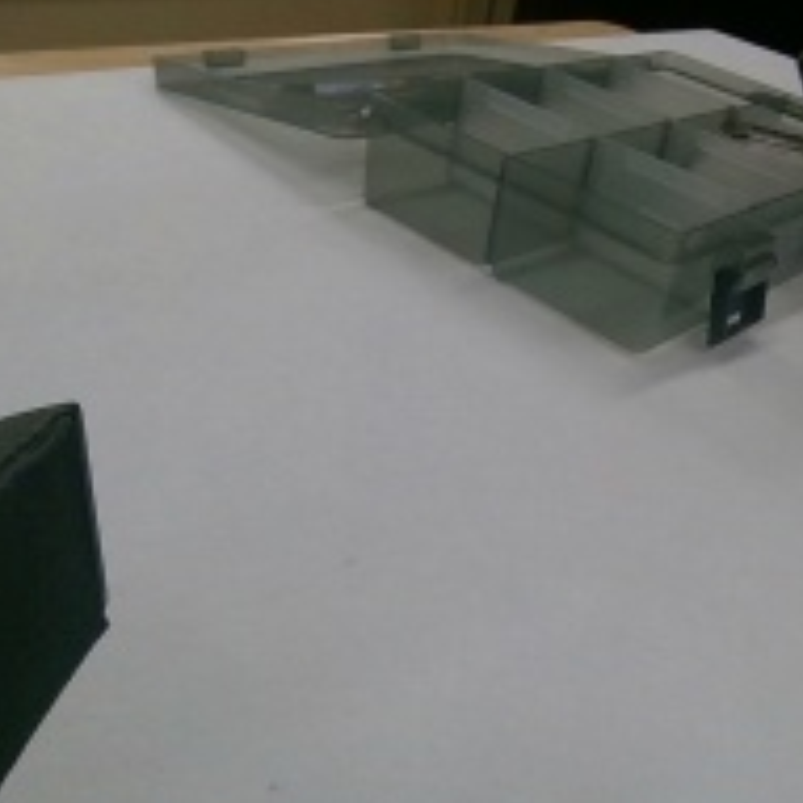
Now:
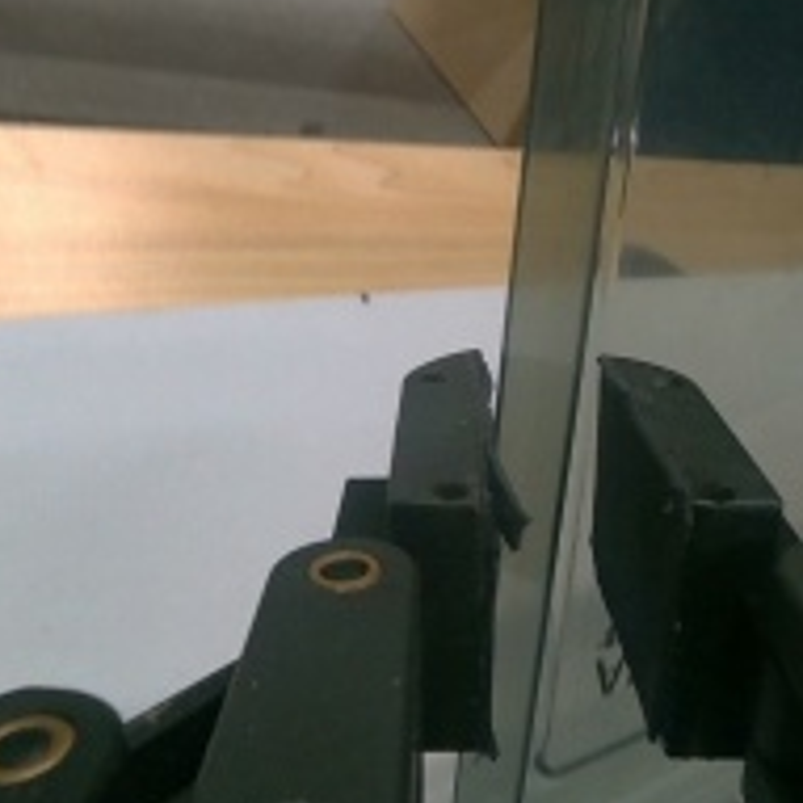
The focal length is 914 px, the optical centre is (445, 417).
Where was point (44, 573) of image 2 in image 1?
[158, 120]
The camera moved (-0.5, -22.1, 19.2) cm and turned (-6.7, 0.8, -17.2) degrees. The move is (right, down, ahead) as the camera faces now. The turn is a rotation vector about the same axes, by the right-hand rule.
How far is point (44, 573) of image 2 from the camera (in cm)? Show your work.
In image 1: (158, 120)
Lens distortion: small
Without the rotation = (158, 120) rotated by (6.7, -0.8, 17.2) degrees = (252, -83)
Disparity in y = -83 − 573 = -656 px
Pixels from centre = -83 − 417 = -500 px
Depth = (focal length × move down − pixels from centre × move ahead) ÷ disparity = (914 × (-22.1) − (-500) × 19.2) ÷ (-656) = (-20199.4 − (-9600)) ÷ (-656) = -10599.4 ÷ (-656) = 16.2 cm
